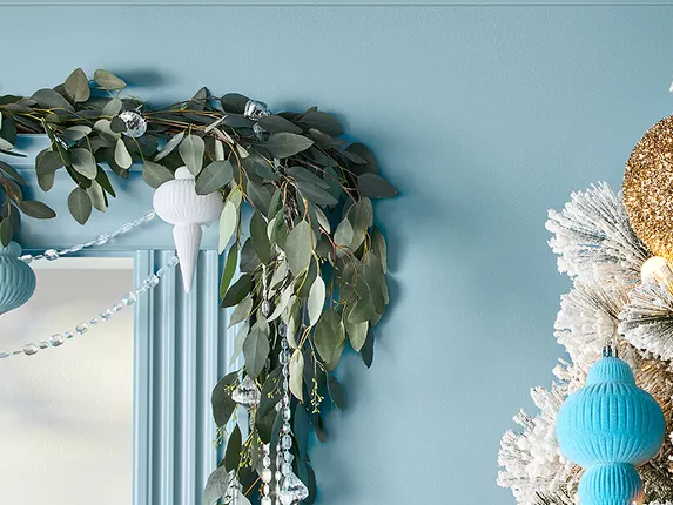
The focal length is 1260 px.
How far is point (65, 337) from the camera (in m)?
1.61
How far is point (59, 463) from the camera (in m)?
1.67
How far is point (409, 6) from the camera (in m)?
1.68
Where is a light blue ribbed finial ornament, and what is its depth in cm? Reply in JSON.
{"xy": [610, 438], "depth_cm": 95.4}
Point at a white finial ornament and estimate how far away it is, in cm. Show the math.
Pixel: (187, 217)
Edges: (182, 168), (190, 290)
Apparent size = sqrt((190 - 182)^2 + (290 - 168)^2) = 122 px
Actual size ≈ 14.8 cm
Distance from the camera = focal length * actual size / apparent size = 1260 * 14.8 / 122 = 152.9 cm
